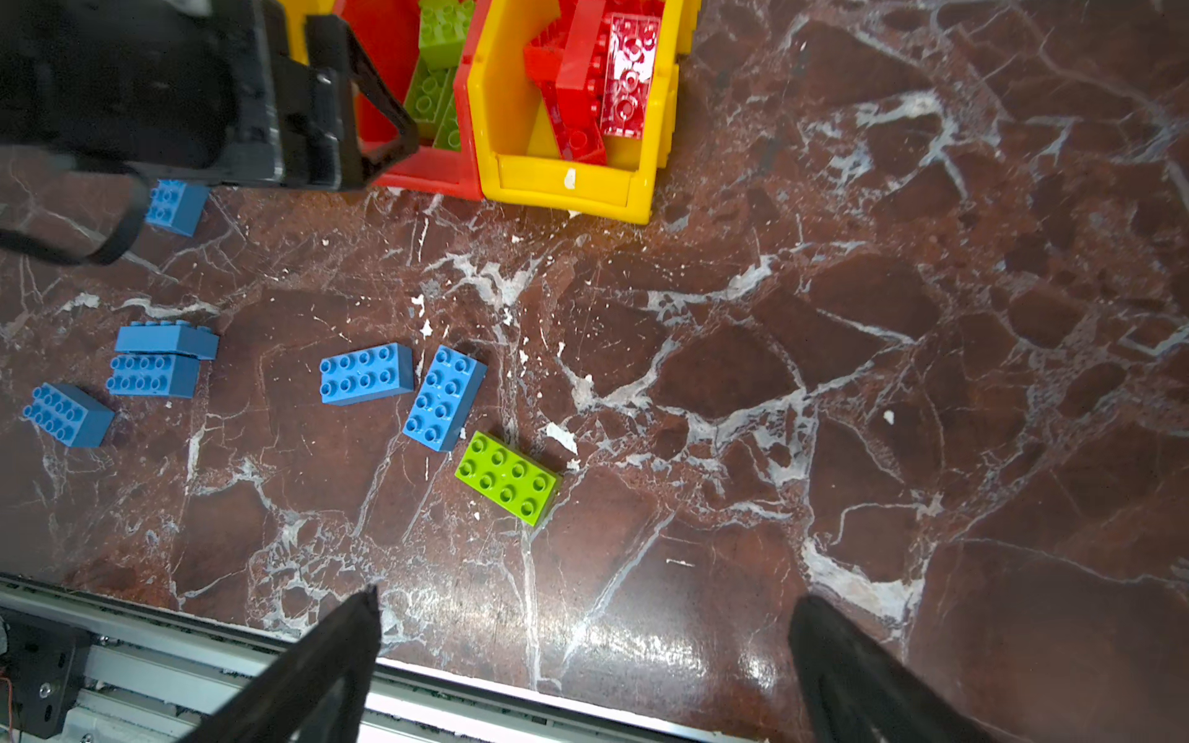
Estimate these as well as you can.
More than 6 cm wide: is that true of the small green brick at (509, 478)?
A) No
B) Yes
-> A)
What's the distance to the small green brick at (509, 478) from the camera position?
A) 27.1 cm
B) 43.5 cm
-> A)
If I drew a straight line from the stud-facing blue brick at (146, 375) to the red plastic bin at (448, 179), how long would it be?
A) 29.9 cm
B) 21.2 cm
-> A)
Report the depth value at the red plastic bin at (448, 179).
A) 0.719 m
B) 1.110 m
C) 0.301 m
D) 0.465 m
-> C)
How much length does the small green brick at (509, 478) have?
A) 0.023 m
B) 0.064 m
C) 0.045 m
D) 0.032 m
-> B)
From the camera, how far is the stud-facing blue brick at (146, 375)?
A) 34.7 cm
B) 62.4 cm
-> A)
